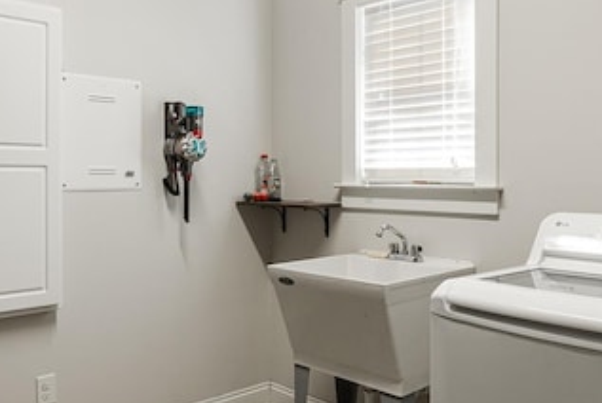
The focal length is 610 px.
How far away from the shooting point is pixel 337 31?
2887 millimetres

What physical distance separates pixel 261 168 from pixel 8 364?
1485 mm

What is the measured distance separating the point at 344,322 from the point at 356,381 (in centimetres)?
23

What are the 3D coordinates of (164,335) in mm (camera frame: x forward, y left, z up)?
(2789, 634, -615)

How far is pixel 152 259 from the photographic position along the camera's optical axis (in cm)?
273

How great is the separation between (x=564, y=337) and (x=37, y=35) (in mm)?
2005

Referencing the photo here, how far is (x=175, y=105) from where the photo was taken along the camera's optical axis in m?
2.73

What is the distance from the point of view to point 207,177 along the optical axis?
293 centimetres

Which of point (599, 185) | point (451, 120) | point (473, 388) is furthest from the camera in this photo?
point (451, 120)

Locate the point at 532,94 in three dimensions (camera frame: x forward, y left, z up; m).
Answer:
(2.26, -0.82, 0.39)

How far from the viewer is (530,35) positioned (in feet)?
7.41

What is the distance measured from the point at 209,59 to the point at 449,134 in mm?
1187

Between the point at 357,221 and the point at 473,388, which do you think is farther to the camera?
the point at 357,221

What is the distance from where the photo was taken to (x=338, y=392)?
269cm

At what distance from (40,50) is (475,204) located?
1766 mm

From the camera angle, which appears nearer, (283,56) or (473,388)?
(473,388)

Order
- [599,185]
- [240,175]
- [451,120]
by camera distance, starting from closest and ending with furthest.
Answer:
[599,185]
[451,120]
[240,175]

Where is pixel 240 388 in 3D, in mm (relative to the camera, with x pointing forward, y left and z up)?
(3108, 316, -947)

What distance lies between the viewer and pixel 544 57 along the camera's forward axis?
87.7 inches

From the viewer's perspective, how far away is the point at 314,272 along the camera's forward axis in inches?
90.4

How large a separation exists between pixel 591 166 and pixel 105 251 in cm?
188

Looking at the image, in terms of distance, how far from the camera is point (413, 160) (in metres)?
2.64

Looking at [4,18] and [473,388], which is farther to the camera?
[4,18]
